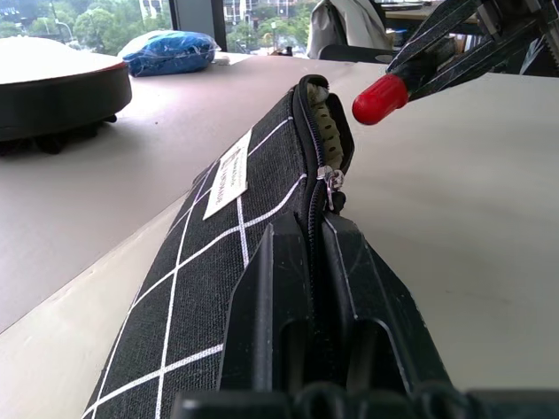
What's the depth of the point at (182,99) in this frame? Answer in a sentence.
The point at (182,99) sits 482mm from the camera.
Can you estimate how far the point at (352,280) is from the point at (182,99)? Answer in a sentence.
The point at (352,280) lies at a distance from the point at (182,99) of about 470mm.
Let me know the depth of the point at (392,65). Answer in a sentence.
Looking through the camera, the point at (392,65) is about 180mm away.
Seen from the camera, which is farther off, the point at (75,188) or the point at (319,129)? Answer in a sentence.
Between the point at (75,188) and the point at (319,129), the more distant from the lens is the point at (75,188).
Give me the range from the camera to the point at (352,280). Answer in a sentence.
From the lens, the point at (352,280) is about 67mm away.
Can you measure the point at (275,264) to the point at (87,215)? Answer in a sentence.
The distance of the point at (275,264) from the point at (87,215) is about 227mm.
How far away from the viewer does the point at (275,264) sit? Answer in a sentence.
Judging by eye, the point at (275,264) is 70mm from the camera.
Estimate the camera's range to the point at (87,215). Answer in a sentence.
The depth of the point at (87,215) is 250mm.
